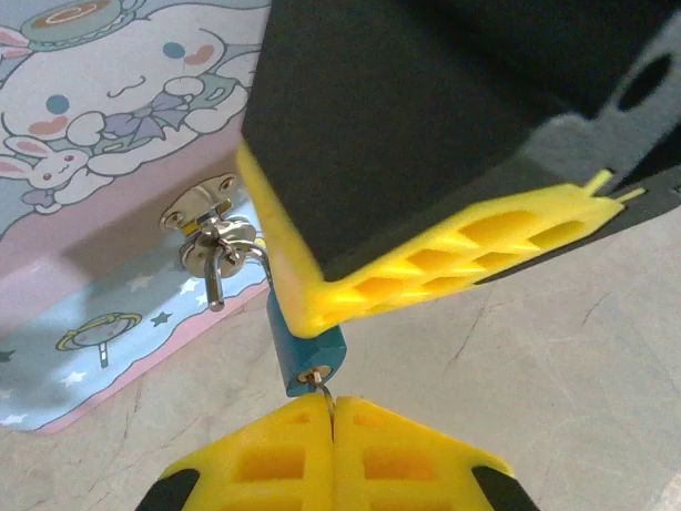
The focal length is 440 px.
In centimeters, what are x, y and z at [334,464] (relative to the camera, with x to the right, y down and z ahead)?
(-0.1, 3.1, 6.4)

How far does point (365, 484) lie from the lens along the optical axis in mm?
60

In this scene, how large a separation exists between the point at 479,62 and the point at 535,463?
0.135m

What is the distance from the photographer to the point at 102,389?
0.141m

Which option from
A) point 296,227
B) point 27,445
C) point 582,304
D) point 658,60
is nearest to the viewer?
point 658,60

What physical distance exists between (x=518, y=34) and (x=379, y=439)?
0.061 m

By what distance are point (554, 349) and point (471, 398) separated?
35mm

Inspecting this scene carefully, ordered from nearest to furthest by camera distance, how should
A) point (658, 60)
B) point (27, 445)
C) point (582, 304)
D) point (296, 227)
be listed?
point (658, 60), point (296, 227), point (27, 445), point (582, 304)

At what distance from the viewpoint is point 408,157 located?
1.74 inches

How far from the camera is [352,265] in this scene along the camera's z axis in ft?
0.177

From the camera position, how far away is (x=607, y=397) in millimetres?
145

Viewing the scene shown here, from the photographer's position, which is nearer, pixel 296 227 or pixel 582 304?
pixel 296 227

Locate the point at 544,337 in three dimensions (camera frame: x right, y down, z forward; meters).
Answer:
(0.072, 0.029, 0.156)

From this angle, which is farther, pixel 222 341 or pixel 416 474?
pixel 222 341

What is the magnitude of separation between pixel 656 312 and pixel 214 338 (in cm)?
16.1

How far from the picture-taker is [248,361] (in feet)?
0.500

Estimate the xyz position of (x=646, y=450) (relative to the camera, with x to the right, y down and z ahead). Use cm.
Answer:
(9.5, 6.1, 13.7)

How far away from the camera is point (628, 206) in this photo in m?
0.061

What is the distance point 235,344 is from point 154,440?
40 millimetres

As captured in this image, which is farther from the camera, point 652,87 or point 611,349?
point 611,349

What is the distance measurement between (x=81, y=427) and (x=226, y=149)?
0.356 ft

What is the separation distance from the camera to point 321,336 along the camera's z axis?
97 millimetres

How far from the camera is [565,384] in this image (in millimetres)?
147
